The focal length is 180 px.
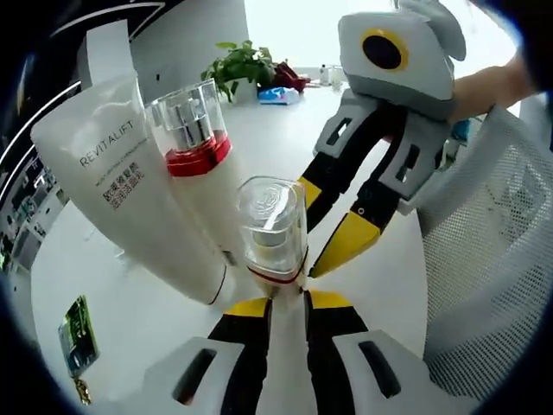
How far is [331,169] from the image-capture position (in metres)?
0.12

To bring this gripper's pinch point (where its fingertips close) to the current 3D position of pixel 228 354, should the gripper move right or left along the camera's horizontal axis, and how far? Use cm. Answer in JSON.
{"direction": "left", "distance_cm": 1.7}

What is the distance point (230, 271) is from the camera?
0.18m

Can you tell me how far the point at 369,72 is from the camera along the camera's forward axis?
0.08m

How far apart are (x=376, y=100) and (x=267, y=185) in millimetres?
107

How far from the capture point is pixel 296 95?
0.65m

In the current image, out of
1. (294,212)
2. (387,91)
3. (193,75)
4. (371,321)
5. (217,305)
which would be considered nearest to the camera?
(294,212)

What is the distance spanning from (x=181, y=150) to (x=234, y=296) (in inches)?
5.35

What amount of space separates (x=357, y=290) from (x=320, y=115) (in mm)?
512

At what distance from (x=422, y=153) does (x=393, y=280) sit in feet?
0.42

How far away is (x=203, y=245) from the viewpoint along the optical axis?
115 mm

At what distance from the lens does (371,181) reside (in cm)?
9.4

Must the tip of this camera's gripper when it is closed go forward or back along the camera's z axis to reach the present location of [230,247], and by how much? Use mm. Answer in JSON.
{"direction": "forward", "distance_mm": 19}

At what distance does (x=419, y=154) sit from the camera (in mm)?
81

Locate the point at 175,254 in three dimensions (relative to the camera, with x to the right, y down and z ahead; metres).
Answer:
(-0.057, 0.025, 0.086)

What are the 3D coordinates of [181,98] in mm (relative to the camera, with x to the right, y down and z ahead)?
(-52, -57, 73)

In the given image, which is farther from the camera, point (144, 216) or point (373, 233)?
point (373, 233)

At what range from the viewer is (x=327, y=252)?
99 mm

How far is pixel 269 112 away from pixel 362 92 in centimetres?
53.0

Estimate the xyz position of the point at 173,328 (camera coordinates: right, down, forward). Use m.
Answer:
(-0.108, 0.120, 0.130)

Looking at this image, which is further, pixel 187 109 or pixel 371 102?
pixel 371 102

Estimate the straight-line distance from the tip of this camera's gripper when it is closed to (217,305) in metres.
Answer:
0.08

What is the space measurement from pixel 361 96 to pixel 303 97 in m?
0.76

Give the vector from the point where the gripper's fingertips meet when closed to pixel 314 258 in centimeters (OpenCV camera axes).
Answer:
(3.7, 0.1, 5.5)

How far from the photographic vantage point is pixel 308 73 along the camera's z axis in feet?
5.45

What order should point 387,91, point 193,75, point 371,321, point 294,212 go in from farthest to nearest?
1. point 193,75
2. point 371,321
3. point 387,91
4. point 294,212

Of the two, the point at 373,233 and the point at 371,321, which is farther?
the point at 371,321
